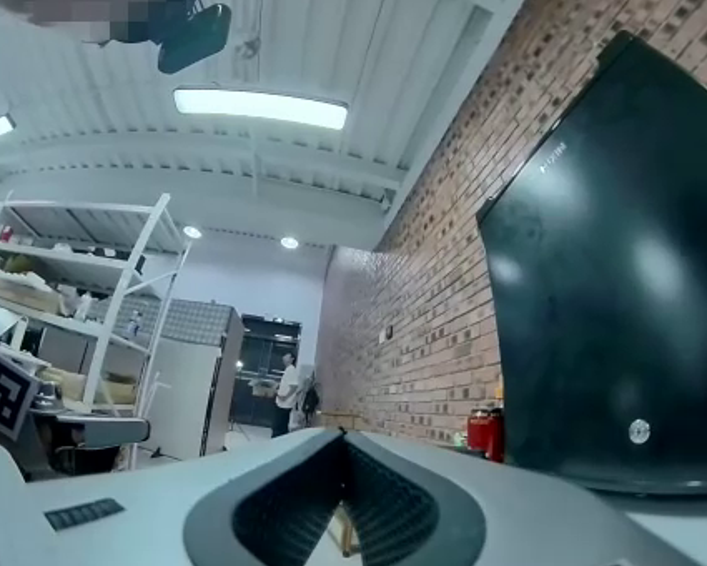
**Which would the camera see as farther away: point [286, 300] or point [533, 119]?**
Point [286, 300] is deeper.

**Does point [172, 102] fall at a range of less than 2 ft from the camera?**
No.

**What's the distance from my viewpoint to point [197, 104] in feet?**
About 4.4 ft from the camera.

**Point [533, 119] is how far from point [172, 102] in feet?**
The distance is about 8.4 ft.

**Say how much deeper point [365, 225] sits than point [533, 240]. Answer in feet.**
Around 7.0 ft deeper.

